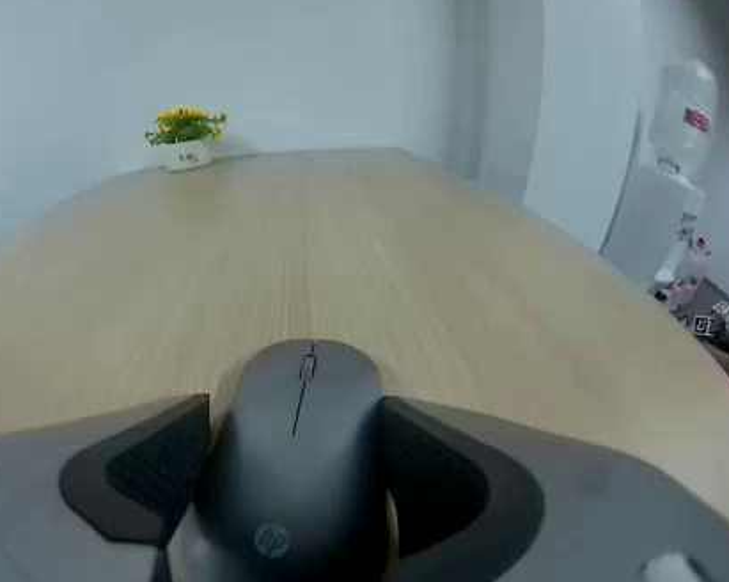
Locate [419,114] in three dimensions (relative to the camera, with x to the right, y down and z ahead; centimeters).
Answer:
(19.8, -55.7, 77.4)

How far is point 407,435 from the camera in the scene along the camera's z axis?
0.078 meters

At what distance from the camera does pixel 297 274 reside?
197 mm

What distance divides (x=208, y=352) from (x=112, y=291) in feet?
0.407

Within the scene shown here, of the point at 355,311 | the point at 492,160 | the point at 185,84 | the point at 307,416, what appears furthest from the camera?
the point at 492,160

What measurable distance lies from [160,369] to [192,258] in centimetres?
12.9

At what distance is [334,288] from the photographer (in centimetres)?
18.6

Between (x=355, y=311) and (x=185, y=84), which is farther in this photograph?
(x=185, y=84)

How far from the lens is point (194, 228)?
260 millimetres

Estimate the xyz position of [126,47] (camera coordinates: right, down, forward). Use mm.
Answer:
(-657, -733, 403)

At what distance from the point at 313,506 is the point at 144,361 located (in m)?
0.119

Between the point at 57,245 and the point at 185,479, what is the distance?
16.06 inches

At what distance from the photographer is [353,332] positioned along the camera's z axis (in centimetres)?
15.3

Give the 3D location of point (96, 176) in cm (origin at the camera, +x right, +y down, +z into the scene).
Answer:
(-91.7, -40.2, 59.1)

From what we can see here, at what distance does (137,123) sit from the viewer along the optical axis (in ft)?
1.812

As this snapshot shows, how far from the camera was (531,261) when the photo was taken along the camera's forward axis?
23.6 cm

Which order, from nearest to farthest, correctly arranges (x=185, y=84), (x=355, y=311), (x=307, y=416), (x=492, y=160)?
(x=307, y=416), (x=355, y=311), (x=185, y=84), (x=492, y=160)

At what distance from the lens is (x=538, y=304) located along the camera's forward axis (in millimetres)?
186

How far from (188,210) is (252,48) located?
624mm

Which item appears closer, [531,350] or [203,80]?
[531,350]

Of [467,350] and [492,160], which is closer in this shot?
[467,350]

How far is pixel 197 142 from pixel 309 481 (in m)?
0.776

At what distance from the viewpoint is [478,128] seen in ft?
2.747
